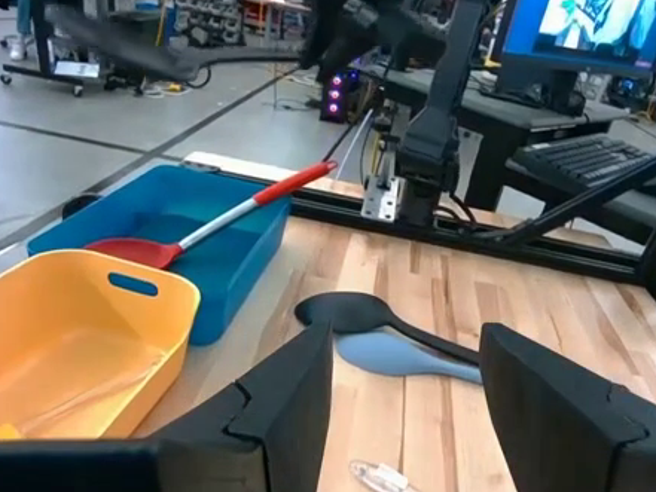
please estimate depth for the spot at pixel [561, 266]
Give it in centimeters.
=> Looks like 69.0 centimeters.
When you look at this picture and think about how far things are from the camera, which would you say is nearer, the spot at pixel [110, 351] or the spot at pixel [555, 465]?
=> The spot at pixel [555, 465], by the look of it.
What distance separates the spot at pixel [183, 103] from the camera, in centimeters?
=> The depth is 415.7 centimeters.
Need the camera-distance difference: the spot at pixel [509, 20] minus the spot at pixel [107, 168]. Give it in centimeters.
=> Just about -189.3 centimeters.
